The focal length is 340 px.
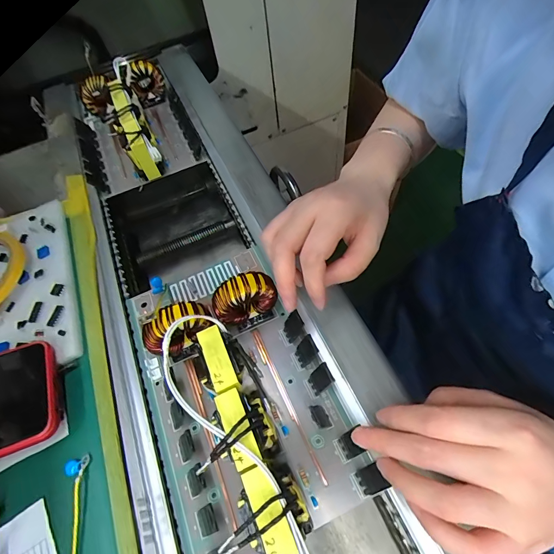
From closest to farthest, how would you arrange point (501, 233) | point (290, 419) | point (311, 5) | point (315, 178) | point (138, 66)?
point (501, 233), point (290, 419), point (138, 66), point (311, 5), point (315, 178)

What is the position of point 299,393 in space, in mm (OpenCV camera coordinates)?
(17, 89, 260)

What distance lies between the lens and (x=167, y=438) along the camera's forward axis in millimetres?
253

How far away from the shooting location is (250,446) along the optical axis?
196mm

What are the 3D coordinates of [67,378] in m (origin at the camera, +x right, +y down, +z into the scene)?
(-0.166, 0.081, 0.270)

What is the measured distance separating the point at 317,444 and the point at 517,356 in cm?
15.7

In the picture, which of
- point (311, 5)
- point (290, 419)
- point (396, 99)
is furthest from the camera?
point (311, 5)

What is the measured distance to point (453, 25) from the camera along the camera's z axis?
0.246 meters

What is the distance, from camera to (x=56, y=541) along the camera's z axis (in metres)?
0.218

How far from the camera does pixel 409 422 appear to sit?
189 mm

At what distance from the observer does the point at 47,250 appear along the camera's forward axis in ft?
1.071

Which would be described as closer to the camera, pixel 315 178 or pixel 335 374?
pixel 335 374

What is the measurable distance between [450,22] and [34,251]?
0.404 meters

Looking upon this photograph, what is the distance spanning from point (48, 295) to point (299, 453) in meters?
0.251

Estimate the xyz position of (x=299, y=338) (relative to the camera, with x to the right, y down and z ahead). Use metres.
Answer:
(0.019, 0.051, 0.280)

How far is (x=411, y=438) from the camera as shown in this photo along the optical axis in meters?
0.184

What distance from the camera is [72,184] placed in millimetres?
386

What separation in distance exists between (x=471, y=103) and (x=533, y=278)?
13.4cm

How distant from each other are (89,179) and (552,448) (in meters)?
0.444

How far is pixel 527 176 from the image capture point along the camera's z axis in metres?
0.206

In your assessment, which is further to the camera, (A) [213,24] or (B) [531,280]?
(A) [213,24]

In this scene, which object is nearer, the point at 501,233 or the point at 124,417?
the point at 501,233

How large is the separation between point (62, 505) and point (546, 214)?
14.19 inches
